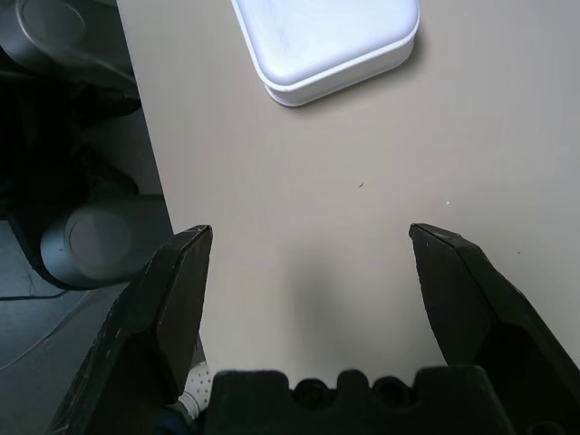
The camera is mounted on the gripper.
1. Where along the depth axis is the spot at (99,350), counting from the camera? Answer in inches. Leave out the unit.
2.8
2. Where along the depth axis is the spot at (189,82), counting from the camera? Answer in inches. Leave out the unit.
8.3
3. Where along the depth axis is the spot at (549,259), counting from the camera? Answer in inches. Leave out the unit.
6.7
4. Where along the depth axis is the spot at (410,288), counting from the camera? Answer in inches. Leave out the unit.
7.1
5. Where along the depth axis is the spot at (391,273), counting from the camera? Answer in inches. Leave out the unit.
7.2
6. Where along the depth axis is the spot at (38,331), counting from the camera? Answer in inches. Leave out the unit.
44.0
